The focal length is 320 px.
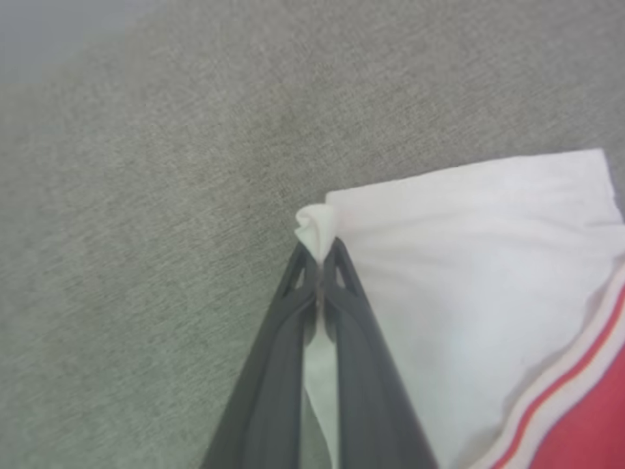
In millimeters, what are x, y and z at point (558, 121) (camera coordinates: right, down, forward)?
(94, -43, 112)

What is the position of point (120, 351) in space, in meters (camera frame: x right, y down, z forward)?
(-0.068, 0.041, 0.116)

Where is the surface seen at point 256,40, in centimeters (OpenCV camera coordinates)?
(-2.2, -7.6, 12.3)

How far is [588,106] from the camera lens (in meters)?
0.112

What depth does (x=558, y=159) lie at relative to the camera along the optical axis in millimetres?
111

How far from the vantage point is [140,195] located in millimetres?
120

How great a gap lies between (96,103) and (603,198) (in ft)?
0.649

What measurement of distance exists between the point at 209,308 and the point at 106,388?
4.6cm

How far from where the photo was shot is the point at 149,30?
128 mm

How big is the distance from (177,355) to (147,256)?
3.7 centimetres

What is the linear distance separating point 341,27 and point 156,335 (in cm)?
13.4

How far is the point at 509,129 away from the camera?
11.3 centimetres

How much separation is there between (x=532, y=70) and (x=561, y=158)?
0.120 feet

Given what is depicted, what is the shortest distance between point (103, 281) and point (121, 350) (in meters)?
0.025

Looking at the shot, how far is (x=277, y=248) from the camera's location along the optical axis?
0.115 meters

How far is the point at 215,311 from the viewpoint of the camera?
115mm

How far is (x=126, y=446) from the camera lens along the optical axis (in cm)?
11.4

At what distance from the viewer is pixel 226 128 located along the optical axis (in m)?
0.120
